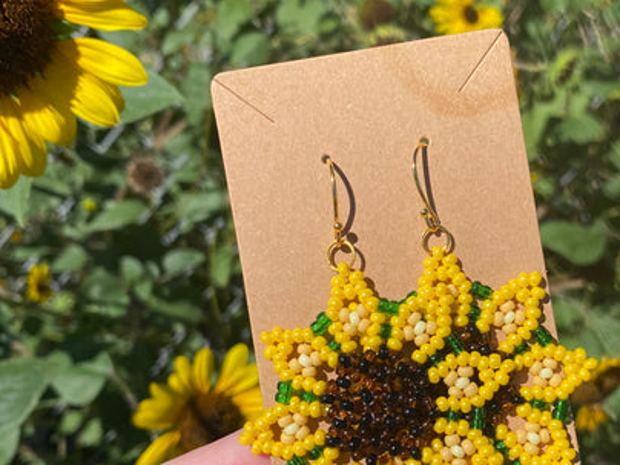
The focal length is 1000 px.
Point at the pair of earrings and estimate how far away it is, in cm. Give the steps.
Location: (419, 390)
Endpoints: (244, 427), (591, 359)
Size in the image = √((591 - 244)² + (427 - 359)²) = 354 px
Real size ≈ 6.6 cm
Distance = focal length · real size / size in the image = 1000 · 6.6 / 354 = 18.6 cm
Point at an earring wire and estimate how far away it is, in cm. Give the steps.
Location: (338, 224)
Endpoints: (327, 155), (336, 272)
Size in the image = √((336 - 327)² + (272 - 155)²) = 117 px
Real size ≈ 2.2 cm
Distance = focal length · real size / size in the image = 1000 · 2.2 / 117 = 18.8 cm
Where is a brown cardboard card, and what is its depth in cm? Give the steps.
Location: (375, 172)
Endpoints: (234, 212), (519, 132)
Size in the image = √((519 - 234)² + (212 - 132)²) = 296 px
Real size ≈ 5.6 cm
Distance = focal length · real size / size in the image = 1000 · 5.6 / 296 = 18.9 cm
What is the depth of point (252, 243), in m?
0.188
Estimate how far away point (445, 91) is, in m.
0.189
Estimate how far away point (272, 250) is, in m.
0.189
